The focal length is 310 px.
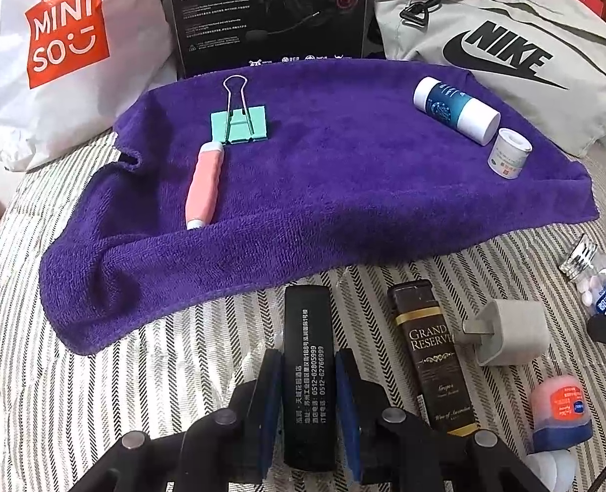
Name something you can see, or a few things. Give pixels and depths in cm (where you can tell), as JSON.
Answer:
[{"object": "black bar", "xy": [308, 383], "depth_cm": 10.6}, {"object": "white Miniso bag", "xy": [65, 46]}, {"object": "purple towel", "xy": [337, 185], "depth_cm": 18.4}]

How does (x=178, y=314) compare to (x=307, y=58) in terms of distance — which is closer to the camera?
(x=178, y=314)

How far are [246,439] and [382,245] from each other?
10.5cm

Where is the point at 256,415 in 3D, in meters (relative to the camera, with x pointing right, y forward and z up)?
(-0.013, 0.075, -0.047)

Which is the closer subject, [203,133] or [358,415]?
[358,415]

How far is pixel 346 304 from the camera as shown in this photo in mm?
140

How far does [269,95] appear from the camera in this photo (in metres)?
0.26

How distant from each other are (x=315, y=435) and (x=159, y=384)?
0.07 meters

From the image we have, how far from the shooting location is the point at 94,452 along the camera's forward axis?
0.09 metres

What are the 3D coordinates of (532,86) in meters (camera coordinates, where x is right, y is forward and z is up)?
(0.245, 0.227, 0.184)

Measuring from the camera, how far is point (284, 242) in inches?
5.05

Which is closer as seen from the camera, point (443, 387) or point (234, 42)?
point (443, 387)

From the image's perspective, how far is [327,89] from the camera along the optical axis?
0.871 feet

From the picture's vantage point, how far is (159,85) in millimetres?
273

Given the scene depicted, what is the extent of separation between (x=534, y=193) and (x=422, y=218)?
8.7cm

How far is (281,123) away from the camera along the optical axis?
232mm

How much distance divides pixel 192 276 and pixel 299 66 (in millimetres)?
227

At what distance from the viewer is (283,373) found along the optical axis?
108mm
